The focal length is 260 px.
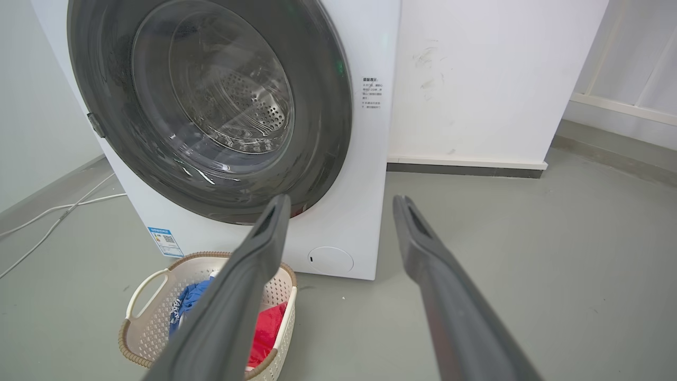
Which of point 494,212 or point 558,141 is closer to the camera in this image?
point 494,212

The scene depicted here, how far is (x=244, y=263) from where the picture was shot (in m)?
0.08

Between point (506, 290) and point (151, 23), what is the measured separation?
0.94 m

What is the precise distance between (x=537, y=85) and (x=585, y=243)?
0.54 m

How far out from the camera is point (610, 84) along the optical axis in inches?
46.63

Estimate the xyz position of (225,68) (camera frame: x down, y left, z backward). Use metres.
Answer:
(-0.215, 0.198, -0.467)

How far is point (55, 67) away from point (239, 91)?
1.09m

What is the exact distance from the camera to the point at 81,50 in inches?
16.04

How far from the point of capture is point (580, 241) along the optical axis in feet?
2.56

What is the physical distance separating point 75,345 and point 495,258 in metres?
1.09

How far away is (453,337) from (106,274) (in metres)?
1.00

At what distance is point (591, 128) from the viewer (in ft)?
4.24

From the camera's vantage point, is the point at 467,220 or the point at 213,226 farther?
the point at 467,220

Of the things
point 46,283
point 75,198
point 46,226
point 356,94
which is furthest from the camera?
point 75,198

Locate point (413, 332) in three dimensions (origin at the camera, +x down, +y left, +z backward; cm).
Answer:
(32.5, -17.7, -58.7)

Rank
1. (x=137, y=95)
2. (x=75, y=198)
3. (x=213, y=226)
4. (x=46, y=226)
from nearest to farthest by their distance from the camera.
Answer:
(x=137, y=95) < (x=213, y=226) < (x=46, y=226) < (x=75, y=198)

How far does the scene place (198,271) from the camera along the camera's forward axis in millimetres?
613

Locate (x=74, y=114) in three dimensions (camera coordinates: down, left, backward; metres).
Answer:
(-0.322, 1.127, -1.095)

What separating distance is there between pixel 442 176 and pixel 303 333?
2.707 feet

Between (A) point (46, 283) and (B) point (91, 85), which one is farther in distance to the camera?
(A) point (46, 283)

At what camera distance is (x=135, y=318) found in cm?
48.3

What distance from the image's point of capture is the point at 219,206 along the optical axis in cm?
54.7

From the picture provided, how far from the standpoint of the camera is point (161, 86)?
1.650 ft
